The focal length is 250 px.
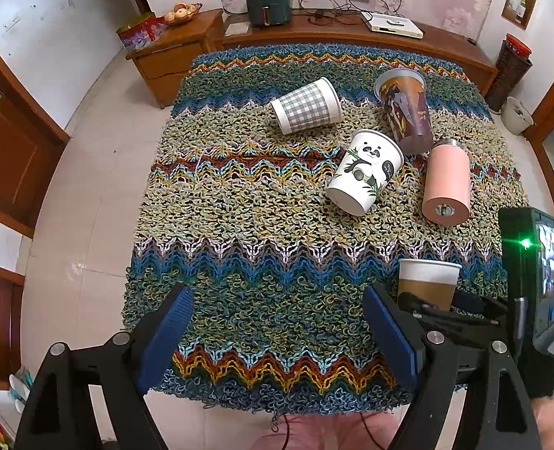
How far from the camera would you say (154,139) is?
1.268 metres

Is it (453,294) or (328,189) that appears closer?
(453,294)

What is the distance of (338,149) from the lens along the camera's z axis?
1.075 feet

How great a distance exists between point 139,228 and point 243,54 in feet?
1.385

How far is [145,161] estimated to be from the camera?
121.6 cm

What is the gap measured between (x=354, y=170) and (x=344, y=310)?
0.154 metres

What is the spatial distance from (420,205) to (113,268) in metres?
1.251

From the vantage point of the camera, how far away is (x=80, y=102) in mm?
1498

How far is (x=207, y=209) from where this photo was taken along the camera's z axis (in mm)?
321

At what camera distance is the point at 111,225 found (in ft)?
3.603

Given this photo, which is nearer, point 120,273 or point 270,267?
point 270,267

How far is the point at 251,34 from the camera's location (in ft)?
3.355

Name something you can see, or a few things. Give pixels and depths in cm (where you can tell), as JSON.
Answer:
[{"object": "dark printed cup", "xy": [406, 110], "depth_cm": 27.9}, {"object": "air fryer", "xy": [267, 1]}, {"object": "bin", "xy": [512, 69]}, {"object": "pink tumbler", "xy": [447, 185], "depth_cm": 23.6}, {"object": "wooden sideboard", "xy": [315, 35], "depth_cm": 99.3}, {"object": "panda cup", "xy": [364, 172], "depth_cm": 25.1}]

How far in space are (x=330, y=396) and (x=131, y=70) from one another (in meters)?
2.575

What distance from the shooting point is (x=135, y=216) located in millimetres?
1097

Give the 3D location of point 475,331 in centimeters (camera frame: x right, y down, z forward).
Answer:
(12.8, 6.9, 11.1)

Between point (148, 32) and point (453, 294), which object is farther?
point (148, 32)

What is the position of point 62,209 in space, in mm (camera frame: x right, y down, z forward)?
(-1415, -97, 1183)
